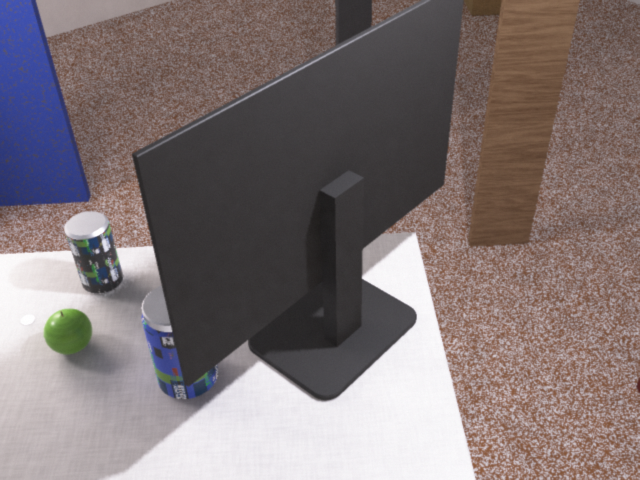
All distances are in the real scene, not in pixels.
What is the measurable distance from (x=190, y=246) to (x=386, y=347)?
403mm

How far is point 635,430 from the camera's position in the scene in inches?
72.35

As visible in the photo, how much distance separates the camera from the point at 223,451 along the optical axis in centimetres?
93.8

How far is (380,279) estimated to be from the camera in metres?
1.175

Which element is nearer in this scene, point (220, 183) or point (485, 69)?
point (220, 183)

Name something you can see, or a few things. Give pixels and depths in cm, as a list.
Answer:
- can [94,252]: 110.6 cm

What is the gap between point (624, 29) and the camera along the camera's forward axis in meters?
3.594

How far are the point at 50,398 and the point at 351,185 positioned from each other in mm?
513

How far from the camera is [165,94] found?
3208 millimetres

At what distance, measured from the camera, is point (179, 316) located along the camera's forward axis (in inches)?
31.22

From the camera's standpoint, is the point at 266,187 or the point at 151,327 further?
the point at 151,327

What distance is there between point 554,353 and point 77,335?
4.666 ft

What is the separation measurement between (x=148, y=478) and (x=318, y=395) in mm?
243

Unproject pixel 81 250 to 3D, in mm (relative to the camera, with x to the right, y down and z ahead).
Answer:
(-359, 16, 1100)

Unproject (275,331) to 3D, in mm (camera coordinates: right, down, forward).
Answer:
(-66, 135, 1081)

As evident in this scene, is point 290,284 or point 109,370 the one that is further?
point 109,370

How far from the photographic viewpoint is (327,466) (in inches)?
36.14

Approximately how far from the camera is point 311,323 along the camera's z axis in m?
1.091
